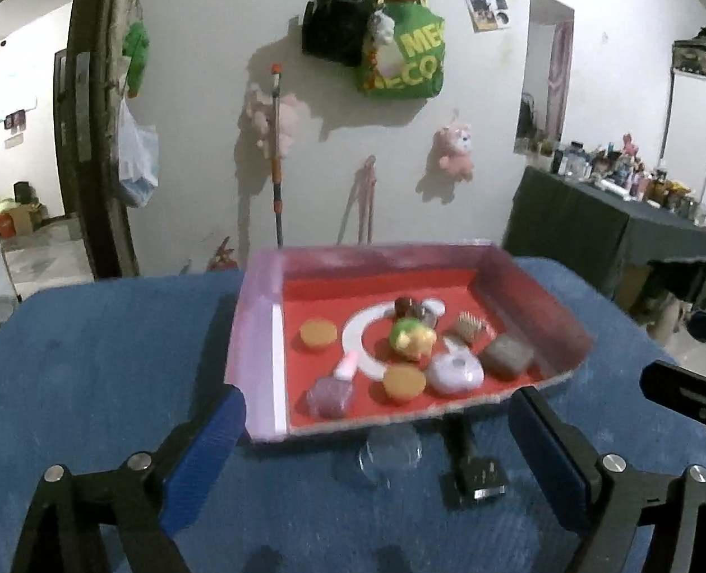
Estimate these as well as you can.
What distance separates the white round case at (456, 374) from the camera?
Somewhere near 11.4 inches.

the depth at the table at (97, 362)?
The camera is 11.9 inches from the table at (97, 362).

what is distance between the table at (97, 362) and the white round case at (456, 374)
Around 14.9 inches.

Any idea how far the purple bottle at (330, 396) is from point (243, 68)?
It comes to 51.2 inches.

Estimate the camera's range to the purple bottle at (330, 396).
That's 10.5 inches.

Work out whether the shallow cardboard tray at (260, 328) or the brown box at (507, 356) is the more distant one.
I'd go with the shallow cardboard tray.

